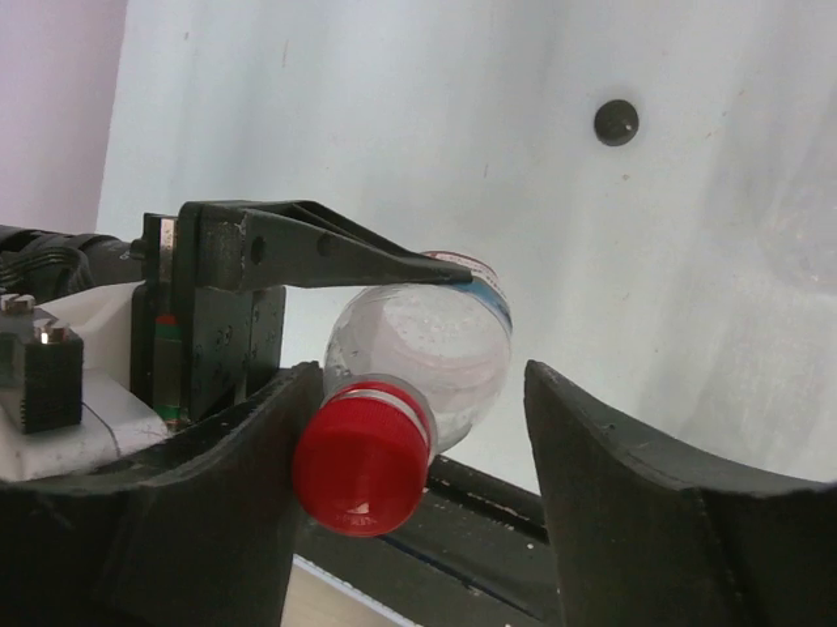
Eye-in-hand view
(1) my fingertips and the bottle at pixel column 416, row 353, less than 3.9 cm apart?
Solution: Yes
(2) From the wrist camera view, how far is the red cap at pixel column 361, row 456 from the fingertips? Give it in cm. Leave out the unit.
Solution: 4.6
